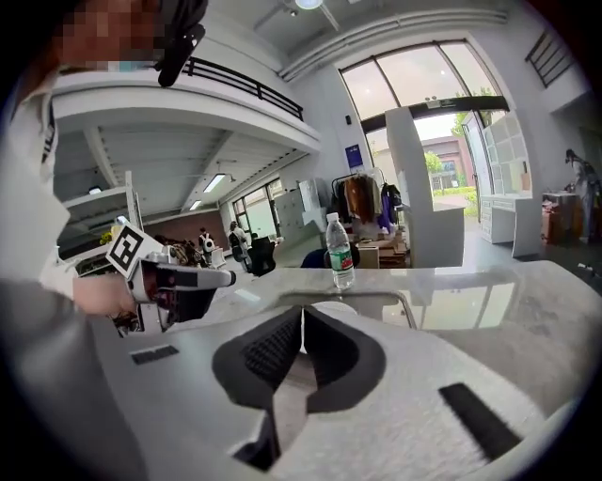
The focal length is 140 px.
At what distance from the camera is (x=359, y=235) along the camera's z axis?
9.191 ft

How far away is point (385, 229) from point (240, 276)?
3.588m

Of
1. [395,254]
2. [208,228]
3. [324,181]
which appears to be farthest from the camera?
[208,228]

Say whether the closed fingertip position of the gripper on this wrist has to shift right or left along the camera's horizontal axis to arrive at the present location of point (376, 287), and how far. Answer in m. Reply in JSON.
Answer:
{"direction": "right", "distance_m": 0.220}

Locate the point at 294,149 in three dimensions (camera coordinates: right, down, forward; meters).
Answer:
(-0.217, -2.201, 3.348)

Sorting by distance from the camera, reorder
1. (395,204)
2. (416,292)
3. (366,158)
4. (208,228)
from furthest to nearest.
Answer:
(208,228) > (366,158) > (395,204) > (416,292)

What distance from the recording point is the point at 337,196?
2.809 m

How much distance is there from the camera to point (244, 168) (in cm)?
361.5

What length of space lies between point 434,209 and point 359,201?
146.1 cm

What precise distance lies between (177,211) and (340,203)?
5.588m

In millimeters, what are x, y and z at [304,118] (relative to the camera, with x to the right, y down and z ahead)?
(27, -2991, 3054)

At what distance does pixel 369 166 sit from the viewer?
8.502 ft

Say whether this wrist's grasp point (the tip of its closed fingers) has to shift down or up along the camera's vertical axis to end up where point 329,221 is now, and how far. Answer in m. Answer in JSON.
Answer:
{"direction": "up", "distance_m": 0.091}

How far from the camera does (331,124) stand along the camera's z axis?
9.027 ft

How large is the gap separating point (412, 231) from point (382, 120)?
2693mm

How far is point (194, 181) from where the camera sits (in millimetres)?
3153

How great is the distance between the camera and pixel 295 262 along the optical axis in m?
3.407

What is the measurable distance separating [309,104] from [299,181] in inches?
82.70

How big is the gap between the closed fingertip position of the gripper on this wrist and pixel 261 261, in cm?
258.5

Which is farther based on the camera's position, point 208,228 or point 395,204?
point 208,228

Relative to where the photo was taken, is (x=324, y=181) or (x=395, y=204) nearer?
(x=395, y=204)

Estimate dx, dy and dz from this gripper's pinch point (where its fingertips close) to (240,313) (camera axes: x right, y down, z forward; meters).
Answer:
(-0.191, 0.196, 0.284)

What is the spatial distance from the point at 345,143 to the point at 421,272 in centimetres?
320.8

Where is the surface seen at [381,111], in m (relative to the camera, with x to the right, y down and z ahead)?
(1.729, -2.732, 2.292)

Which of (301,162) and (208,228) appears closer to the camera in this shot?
(301,162)

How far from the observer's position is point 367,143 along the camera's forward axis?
2.589m

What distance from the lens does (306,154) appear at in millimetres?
3284
